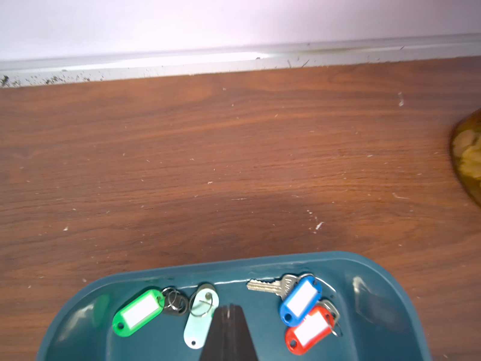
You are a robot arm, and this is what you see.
- I'm wondering how far the red tag at (302, 336) is from the blue-tagged key at (304, 296).
- I get 3 cm.
- Before I go further, how long is the blue-tagged key at (304, 296)?
- 5 cm or so.
